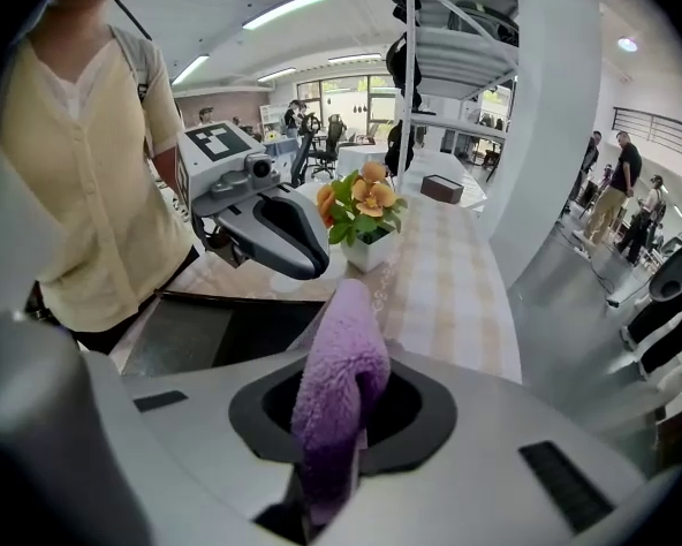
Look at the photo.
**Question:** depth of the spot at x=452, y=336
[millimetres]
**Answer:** Approx. 196 mm.

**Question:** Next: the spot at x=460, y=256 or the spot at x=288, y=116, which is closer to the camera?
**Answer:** The spot at x=460, y=256.

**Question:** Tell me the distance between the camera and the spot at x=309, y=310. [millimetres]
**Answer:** Approx. 152 mm.

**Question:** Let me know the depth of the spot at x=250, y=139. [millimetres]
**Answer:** Approx. 154 mm.

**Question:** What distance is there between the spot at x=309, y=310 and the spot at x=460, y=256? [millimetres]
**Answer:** Approx. 308 mm.

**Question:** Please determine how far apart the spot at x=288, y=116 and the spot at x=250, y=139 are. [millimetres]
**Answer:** Approx. 4503 mm.

